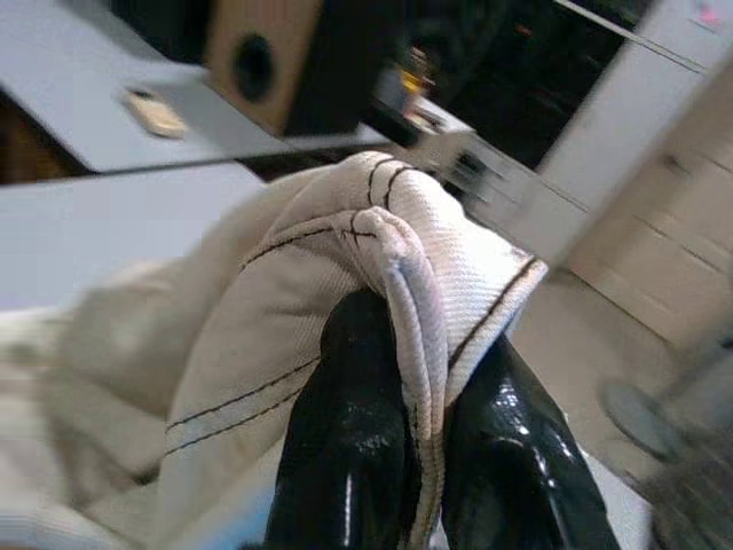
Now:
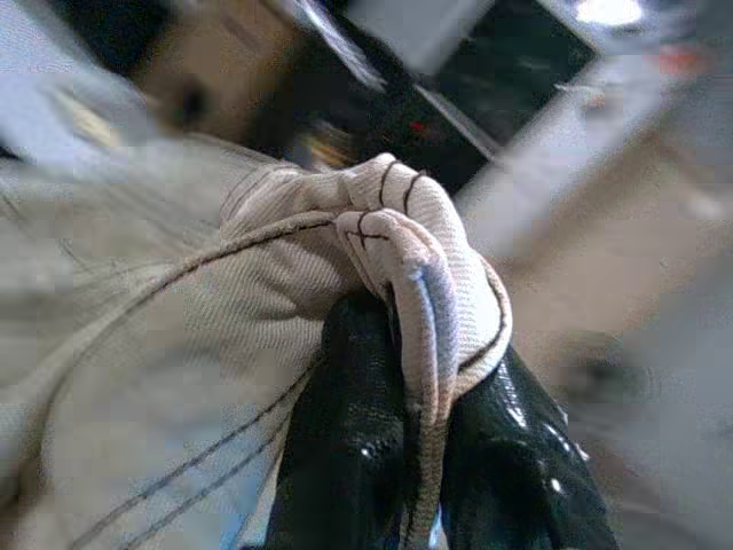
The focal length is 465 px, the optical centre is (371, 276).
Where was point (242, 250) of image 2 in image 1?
moved
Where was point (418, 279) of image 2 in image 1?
moved
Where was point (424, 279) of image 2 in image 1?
moved
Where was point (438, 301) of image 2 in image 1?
moved
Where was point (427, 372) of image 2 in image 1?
moved
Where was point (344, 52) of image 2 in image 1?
out of view
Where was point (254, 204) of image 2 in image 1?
moved
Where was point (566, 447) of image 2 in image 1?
on the gripper
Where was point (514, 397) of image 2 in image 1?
on the gripper
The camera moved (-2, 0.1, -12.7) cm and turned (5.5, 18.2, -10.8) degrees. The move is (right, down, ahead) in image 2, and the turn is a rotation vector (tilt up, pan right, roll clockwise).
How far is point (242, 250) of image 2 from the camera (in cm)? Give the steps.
Same point in image 1: it moved, so can't triangulate
Estimated depth ≈ 9.5 cm
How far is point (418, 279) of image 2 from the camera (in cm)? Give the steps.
Same point in image 1: it moved, so can't triangulate
Estimated depth ≈ 6.2 cm
